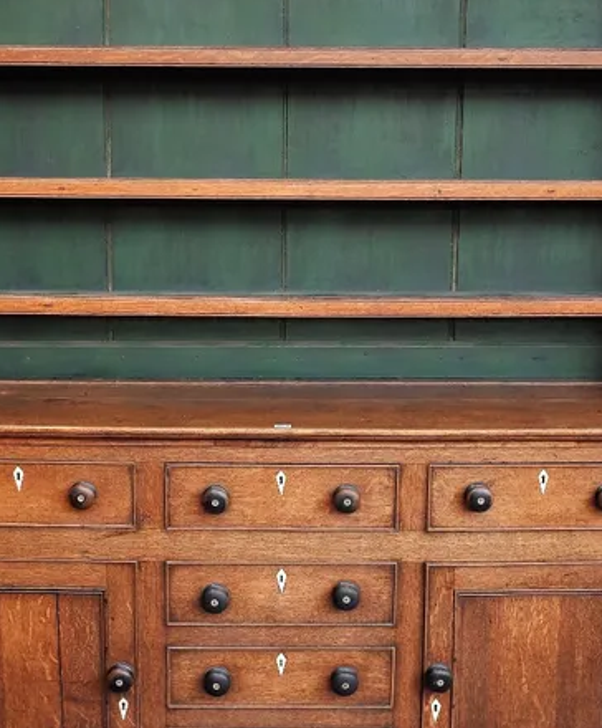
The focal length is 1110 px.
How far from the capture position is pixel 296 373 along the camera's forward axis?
8.45 feet

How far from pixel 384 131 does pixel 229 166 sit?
0.36m

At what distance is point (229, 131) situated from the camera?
8.19ft

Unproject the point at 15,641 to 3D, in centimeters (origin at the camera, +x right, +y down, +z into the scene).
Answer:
(-58, 56, 226)

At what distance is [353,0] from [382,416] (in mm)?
926

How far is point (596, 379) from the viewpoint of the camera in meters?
2.59

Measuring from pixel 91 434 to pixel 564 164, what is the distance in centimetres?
122

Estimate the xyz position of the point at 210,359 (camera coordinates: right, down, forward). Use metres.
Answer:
(-0.21, -0.01, 2.57)

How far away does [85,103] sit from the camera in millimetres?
2458

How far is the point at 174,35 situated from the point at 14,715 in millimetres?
1486

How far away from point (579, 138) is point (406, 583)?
1.06m

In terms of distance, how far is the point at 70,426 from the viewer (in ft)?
7.14

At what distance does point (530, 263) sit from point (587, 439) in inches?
20.8

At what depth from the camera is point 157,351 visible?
255 cm

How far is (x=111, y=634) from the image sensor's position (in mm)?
2263

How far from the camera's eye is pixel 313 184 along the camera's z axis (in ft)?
7.62

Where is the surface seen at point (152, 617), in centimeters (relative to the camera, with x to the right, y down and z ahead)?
(-30, 51, 226)

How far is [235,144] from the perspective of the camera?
250 cm
